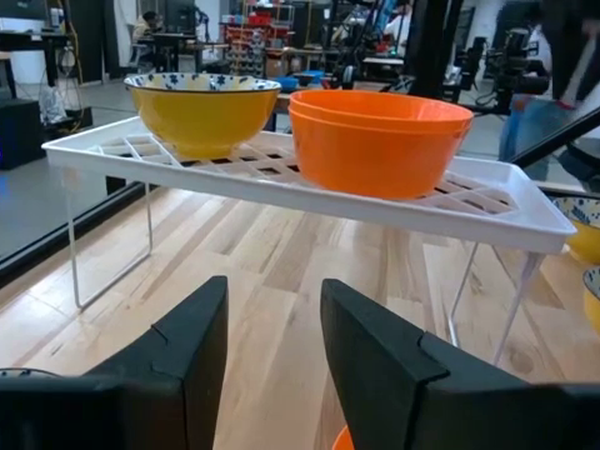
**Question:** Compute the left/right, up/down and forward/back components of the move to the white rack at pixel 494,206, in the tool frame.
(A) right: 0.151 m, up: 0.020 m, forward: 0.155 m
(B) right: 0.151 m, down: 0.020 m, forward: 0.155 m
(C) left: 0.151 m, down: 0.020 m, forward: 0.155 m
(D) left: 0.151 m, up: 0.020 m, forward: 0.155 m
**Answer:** B

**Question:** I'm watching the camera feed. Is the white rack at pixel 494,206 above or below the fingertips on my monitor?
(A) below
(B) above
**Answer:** B

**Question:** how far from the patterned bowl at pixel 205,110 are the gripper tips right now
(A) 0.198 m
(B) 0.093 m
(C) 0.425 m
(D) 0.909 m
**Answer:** A

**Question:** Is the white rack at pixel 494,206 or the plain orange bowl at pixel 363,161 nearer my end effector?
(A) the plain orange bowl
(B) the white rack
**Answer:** A

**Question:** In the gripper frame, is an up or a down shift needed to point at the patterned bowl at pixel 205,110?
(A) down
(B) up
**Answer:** B

